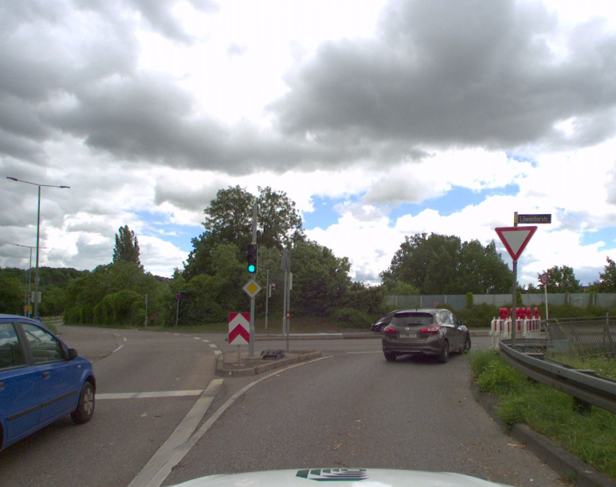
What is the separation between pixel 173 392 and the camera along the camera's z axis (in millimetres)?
7735

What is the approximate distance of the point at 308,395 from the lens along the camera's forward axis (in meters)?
7.30

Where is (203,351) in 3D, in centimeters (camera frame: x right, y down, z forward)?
(-377, 385, 1532)

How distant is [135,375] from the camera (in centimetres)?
993

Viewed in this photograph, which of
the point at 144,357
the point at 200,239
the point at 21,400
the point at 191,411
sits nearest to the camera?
the point at 21,400

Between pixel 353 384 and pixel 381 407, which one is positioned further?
pixel 353 384

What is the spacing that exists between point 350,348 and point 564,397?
1073 centimetres

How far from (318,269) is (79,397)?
27.1 m

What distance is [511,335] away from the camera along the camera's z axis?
1031 centimetres

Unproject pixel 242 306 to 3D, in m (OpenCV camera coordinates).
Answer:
(-4.99, 4.83, 33.17)

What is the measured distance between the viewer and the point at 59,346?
5298mm

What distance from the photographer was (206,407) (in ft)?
21.7

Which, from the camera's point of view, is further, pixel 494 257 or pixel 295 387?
pixel 494 257

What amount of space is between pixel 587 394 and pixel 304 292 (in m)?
28.5

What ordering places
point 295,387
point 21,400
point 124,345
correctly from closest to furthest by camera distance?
point 21,400, point 295,387, point 124,345

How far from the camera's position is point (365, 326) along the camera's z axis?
30.8 metres

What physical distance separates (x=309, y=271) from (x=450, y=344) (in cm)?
2064

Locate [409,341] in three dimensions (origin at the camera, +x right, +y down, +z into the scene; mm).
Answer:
(2747, 2578, 11158)

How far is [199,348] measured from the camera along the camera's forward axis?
16.6m

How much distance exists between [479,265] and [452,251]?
3855 millimetres

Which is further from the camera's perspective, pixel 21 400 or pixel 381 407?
pixel 381 407

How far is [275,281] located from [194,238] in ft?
56.9

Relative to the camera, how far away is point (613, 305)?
33309 millimetres
